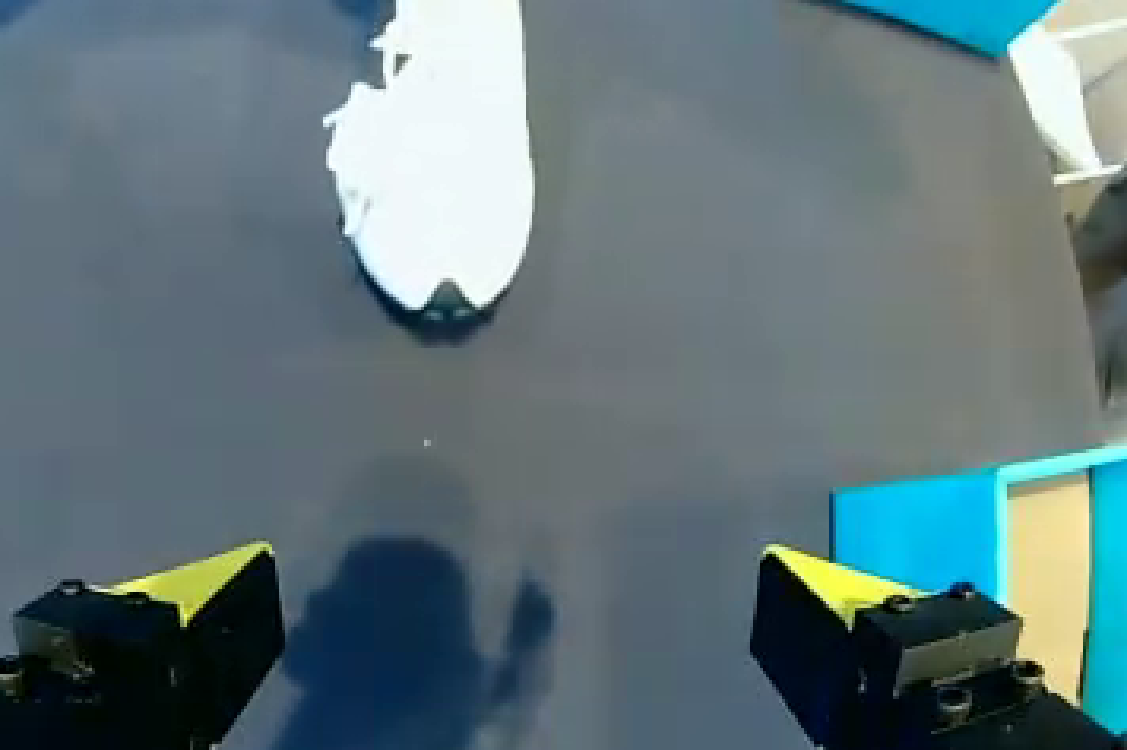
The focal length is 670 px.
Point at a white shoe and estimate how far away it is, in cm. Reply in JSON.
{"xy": [428, 153], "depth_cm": 31.2}
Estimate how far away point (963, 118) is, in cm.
48.6
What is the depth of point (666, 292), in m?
0.390
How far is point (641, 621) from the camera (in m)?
0.335
